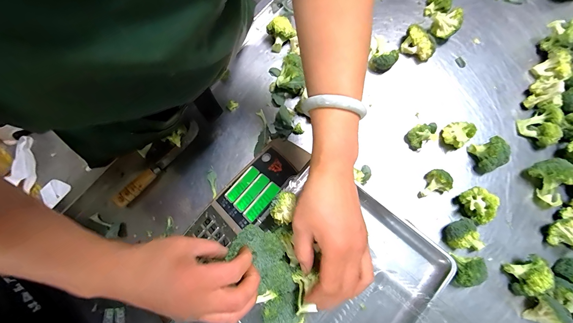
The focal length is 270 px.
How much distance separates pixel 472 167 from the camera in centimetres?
51.0

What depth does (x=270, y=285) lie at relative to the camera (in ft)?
1.038

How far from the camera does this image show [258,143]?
1.714ft

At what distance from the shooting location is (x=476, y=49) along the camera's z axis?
0.556 metres

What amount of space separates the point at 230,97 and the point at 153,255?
0.371 meters

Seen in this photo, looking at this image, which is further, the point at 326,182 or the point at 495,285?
the point at 495,285

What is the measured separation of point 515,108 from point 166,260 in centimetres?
65.3

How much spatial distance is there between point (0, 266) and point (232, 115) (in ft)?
1.270

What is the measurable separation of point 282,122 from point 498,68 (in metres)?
0.445

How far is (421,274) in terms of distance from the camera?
36.6 cm

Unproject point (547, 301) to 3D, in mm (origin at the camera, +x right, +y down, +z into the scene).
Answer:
(389, 209, 409)

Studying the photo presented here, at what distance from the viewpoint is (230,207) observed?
1.510 feet

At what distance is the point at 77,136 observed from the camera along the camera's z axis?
0.421 metres

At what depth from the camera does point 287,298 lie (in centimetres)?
33.4

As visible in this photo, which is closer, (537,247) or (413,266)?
(413,266)

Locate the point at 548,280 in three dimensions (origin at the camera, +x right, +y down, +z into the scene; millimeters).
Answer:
(395, 179, 413)

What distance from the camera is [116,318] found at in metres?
0.464

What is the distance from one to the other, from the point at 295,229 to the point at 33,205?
0.873 feet

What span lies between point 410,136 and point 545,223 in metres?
0.270

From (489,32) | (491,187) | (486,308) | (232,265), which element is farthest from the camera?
(489,32)

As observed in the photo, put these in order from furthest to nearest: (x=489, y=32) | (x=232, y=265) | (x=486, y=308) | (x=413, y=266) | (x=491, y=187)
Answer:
(x=489, y=32) > (x=491, y=187) > (x=486, y=308) > (x=413, y=266) > (x=232, y=265)

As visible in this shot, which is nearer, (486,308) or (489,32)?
(486,308)

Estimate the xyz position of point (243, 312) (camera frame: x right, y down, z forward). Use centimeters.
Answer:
(-4.3, 14.9, 27.0)
